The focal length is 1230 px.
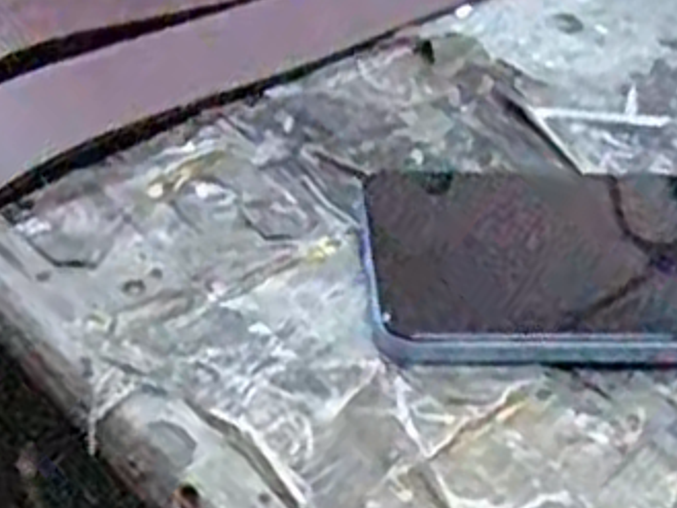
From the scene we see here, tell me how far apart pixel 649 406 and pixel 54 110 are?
0.666 ft

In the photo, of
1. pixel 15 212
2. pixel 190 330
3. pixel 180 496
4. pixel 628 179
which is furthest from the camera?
pixel 628 179

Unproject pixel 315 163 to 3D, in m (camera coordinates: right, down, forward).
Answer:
(-0.007, -0.028, 0.379)

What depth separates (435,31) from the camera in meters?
0.439

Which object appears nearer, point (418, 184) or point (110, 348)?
point (110, 348)

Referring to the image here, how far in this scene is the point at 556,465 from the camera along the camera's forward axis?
0.954 feet

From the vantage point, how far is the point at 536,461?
0.955 ft

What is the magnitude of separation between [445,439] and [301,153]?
0.400 feet

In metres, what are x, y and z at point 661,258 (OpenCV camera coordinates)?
(0.091, 0.001, 0.348)

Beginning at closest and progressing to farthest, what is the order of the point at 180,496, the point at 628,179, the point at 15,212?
1. the point at 180,496
2. the point at 15,212
3. the point at 628,179

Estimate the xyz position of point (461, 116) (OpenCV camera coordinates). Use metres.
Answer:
(0.040, -0.045, 0.404)

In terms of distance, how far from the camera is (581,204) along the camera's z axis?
36.5 centimetres

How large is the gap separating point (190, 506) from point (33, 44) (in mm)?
173

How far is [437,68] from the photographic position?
0.422m

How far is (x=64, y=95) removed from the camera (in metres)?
0.389

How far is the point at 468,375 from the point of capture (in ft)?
1.014

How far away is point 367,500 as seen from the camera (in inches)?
10.87

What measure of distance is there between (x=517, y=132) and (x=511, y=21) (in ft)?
0.234

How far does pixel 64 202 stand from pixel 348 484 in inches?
4.98

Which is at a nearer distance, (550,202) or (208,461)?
(208,461)

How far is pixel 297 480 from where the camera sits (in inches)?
10.98

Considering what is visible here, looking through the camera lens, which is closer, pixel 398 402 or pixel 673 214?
pixel 398 402
